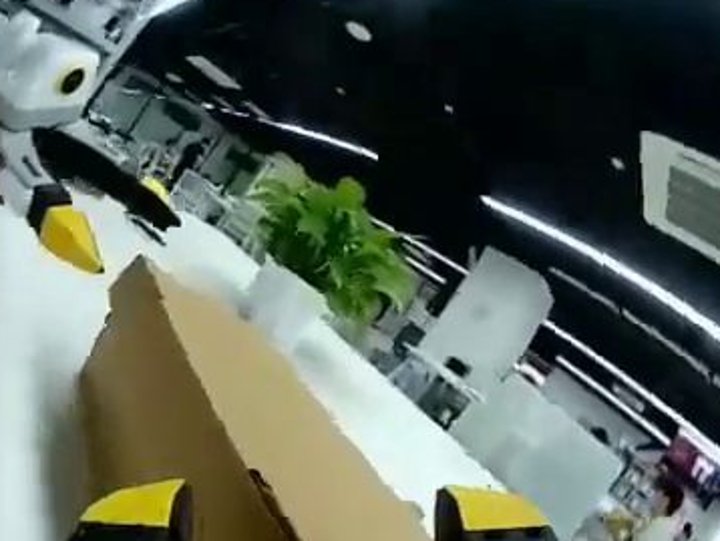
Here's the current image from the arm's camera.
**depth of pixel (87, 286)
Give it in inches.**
16.9

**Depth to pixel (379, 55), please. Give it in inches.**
123.9

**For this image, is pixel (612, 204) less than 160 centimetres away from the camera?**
No

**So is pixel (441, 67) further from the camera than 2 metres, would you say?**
Yes

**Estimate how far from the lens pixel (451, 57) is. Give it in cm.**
267.0

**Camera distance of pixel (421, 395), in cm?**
394.4

